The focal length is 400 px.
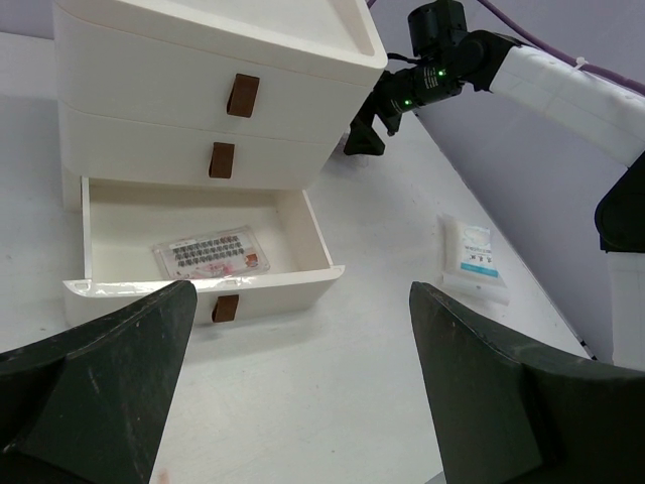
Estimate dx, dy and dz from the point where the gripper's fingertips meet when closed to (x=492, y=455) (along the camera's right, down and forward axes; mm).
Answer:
(42, 26, -69)

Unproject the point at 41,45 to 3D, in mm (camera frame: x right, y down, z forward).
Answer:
(-373, -273, 535)

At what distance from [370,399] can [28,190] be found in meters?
0.436

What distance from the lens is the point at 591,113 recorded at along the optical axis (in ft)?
1.325

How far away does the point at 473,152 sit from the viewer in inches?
34.49

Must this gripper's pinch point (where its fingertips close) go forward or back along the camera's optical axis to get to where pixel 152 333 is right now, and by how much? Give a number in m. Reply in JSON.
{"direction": "back", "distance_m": 0.036}

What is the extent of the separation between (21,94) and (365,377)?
0.538m

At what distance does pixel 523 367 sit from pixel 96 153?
0.375m

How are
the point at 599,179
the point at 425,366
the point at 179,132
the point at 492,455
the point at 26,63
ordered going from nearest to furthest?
the point at 492,455 < the point at 425,366 < the point at 179,132 < the point at 26,63 < the point at 599,179

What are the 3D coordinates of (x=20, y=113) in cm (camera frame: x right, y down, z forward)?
(-34.7, -15.6, 46.2)

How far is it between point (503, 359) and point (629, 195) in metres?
0.406

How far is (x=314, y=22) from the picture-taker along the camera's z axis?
0.374 metres

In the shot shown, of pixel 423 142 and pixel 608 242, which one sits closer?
pixel 608 242

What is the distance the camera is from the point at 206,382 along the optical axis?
38.4 cm

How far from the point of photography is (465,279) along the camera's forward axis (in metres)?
0.599

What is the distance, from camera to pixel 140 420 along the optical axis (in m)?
0.106

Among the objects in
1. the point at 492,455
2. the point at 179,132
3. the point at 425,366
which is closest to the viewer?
the point at 492,455

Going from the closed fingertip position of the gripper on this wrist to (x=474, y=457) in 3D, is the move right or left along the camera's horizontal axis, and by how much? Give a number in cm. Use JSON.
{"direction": "right", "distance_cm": 4.2}

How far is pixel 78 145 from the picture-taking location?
1.106ft

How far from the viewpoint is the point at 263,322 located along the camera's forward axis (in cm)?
44.8

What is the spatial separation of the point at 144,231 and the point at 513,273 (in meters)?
0.622

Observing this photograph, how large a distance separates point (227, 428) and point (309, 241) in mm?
218

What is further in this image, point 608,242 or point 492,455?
point 608,242

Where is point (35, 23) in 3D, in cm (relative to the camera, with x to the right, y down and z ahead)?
(-37.8, -30.1, 53.1)

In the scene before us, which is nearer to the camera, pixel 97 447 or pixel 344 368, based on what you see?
pixel 97 447

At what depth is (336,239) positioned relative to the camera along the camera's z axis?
1.875 feet

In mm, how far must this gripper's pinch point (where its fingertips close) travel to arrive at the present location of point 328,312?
351
